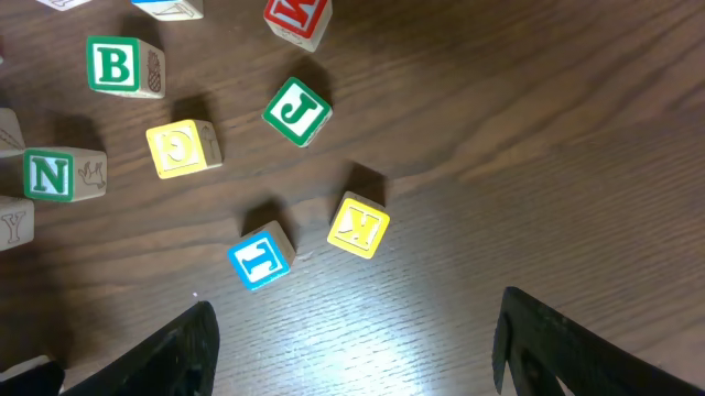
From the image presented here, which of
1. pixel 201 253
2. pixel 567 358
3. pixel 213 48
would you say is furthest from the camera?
pixel 201 253

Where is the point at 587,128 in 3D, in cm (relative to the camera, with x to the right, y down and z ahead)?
(16.1, -4.6, 23.9)

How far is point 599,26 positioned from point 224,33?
0.243m

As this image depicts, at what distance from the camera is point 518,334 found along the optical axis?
0.280 ft

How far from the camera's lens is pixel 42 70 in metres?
0.232

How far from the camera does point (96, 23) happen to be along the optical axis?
8.99 inches

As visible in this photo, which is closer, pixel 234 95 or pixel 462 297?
pixel 234 95

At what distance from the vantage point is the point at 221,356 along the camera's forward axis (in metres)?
0.263

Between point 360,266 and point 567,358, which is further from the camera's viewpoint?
point 360,266

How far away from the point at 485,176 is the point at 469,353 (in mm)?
131

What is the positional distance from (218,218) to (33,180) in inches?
4.24

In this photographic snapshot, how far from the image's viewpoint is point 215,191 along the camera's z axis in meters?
0.245

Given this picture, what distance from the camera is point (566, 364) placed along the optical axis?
67mm

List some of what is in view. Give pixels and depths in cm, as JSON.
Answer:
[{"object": "blue cube", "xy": [262, 262], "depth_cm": 22.0}]

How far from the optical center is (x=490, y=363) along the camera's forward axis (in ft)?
0.865

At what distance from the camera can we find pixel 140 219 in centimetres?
24.7

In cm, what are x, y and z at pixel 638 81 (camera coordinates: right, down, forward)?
(19.2, -7.6, 23.5)

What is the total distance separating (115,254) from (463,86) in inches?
10.50
